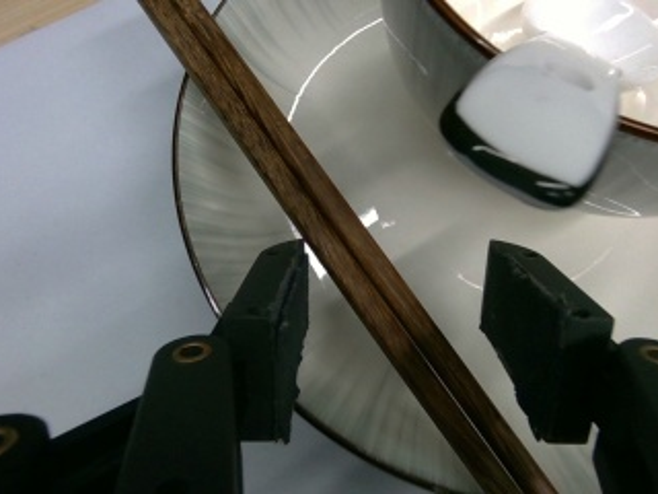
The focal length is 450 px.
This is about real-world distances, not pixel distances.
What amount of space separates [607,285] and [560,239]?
0.060 feet

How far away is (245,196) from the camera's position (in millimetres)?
128

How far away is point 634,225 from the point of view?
0.419ft

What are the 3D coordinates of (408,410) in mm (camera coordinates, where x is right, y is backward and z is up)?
(19, -104, -39)

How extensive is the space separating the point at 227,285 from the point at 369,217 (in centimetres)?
4.9

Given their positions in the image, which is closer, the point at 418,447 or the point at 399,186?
the point at 418,447

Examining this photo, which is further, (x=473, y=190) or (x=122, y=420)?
(x=473, y=190)

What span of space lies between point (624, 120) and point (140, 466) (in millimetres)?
78

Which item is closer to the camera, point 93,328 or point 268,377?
point 268,377

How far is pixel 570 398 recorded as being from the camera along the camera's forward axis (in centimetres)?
6.6

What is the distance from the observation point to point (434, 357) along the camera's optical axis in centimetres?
9.5

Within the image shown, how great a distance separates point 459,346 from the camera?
0.396 ft

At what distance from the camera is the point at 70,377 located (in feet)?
0.432

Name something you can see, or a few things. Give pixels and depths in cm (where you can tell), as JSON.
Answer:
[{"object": "spoon", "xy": [539, 128]}, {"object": "saucer", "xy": [231, 194], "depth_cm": 12.4}]

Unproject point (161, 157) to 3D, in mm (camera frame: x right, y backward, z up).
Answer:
(-55, -150, 29)

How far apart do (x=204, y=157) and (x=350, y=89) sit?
5.5cm

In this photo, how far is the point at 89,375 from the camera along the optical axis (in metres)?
0.132

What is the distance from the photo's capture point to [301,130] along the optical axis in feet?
0.464
